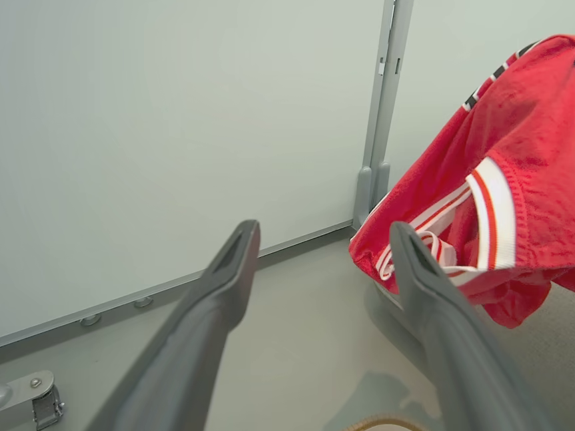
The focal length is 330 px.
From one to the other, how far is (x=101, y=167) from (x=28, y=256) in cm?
18.3

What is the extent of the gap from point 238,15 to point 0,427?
759mm

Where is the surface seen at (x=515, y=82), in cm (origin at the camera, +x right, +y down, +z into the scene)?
(12.8, -7.5, 17.0)

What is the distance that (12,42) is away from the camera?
0.41 meters

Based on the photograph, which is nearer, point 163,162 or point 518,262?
point 518,262

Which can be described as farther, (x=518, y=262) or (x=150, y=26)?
(x=150, y=26)

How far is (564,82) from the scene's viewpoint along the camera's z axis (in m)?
0.16

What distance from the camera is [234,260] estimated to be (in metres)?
0.09

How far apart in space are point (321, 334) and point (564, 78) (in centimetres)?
61.9

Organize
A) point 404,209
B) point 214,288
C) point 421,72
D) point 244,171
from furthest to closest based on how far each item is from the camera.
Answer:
point 421,72 → point 244,171 → point 404,209 → point 214,288

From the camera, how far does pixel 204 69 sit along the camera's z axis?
1.758 feet

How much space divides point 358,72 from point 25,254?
0.70 meters

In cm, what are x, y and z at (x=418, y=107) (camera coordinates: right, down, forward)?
(34.6, -28.6, 82.9)

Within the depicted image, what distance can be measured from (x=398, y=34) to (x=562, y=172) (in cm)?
67.3

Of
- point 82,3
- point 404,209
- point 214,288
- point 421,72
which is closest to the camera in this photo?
point 214,288

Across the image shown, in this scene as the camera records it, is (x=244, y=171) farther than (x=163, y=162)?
Yes

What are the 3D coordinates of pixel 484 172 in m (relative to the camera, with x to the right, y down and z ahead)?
(0.104, -0.023, 0.164)

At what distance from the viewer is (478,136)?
192mm

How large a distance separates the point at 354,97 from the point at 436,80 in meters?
0.28

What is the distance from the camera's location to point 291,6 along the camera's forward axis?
55.4 cm

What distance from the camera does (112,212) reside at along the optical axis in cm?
57.1

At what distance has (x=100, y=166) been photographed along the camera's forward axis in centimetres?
52.8

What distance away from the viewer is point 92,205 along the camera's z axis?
0.55 m
